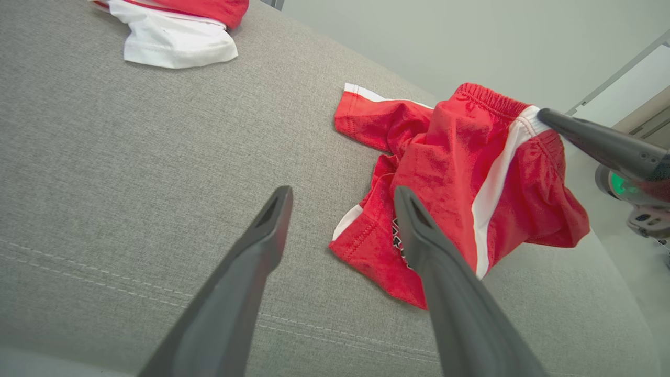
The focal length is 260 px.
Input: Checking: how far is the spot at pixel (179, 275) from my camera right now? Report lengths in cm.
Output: Approximately 15.1 centimeters
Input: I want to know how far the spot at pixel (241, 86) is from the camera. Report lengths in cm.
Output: Approximately 22.9 centimeters
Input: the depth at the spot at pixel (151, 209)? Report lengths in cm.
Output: Approximately 15.8 centimeters
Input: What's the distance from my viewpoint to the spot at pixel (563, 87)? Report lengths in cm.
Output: Approximately 71.0 centimeters
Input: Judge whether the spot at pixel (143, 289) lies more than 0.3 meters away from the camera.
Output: No
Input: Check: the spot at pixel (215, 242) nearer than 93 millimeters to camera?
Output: No
